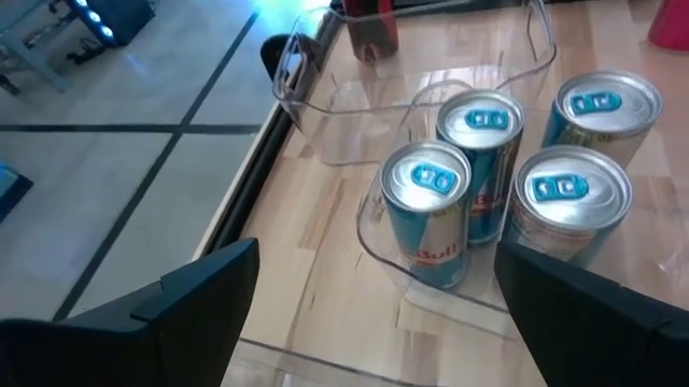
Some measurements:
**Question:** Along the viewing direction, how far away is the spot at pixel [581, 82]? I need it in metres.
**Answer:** That's 0.214 m.

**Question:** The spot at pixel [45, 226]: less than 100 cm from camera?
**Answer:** no

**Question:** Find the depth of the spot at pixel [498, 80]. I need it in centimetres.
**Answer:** The depth is 42.8 cm.

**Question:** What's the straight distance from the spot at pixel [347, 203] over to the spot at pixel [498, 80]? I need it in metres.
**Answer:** About 0.246 m apart.

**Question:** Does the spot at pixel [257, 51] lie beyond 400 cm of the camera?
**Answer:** no

